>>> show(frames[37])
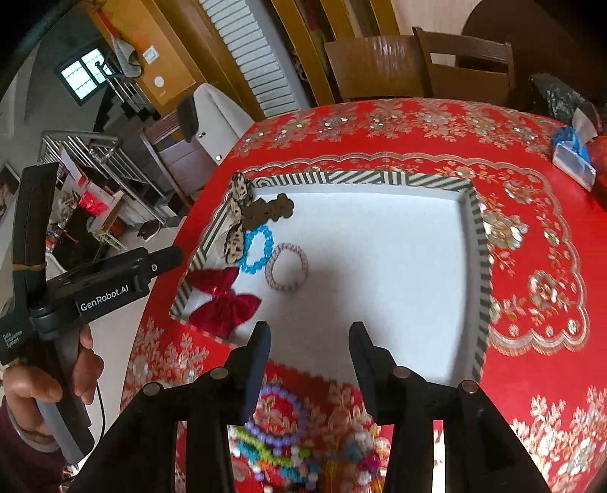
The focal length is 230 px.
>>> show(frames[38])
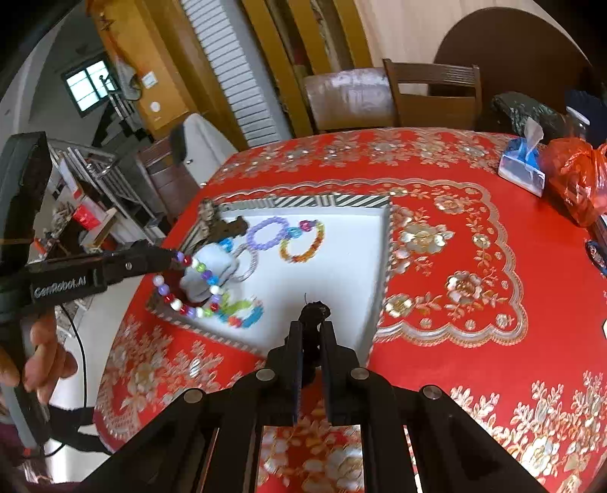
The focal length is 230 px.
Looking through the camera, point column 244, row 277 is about 31.9 cm away.
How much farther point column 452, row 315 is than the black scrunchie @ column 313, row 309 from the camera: 8.0 cm.
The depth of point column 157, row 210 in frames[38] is 202.4 cm.
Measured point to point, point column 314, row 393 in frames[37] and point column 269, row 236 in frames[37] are 19.5 cm apart.
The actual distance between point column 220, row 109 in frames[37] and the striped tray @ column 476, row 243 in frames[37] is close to 86.0 cm.
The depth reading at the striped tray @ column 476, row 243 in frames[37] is 18.8 cm.
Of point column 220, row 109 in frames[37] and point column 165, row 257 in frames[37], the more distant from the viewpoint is point column 220, row 109 in frames[37].
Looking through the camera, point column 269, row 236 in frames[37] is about 29.7 cm away.
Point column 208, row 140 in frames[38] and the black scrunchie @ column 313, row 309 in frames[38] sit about 92.5 cm from each other.
